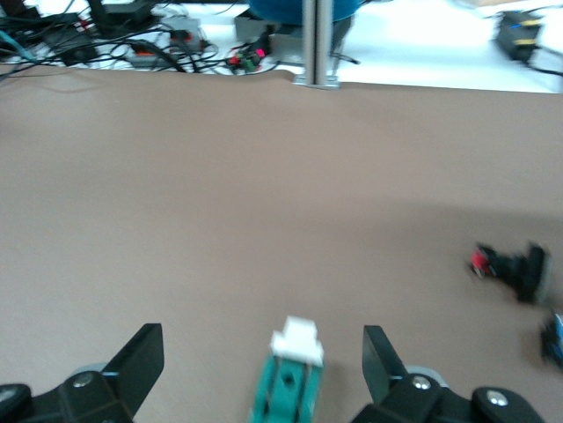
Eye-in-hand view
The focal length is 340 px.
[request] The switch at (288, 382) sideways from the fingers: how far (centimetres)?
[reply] right: 1.3
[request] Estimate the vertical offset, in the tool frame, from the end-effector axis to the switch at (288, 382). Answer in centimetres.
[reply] down: 6.2
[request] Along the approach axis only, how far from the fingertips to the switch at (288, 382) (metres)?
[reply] 0.071
